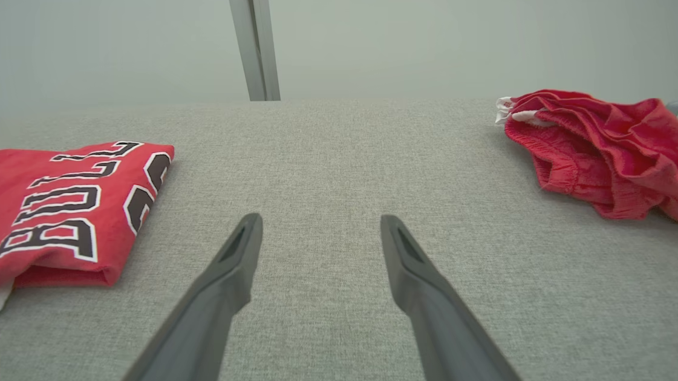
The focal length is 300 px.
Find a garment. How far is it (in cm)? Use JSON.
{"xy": [613, 152], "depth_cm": 18.3}
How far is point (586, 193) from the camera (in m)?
0.209
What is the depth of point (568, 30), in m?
0.585
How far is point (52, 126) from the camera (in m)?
0.390
